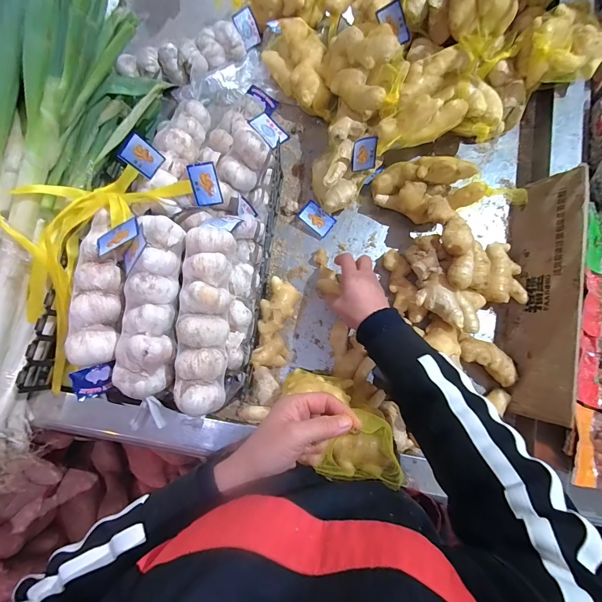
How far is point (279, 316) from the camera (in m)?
0.52
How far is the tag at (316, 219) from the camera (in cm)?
57.3
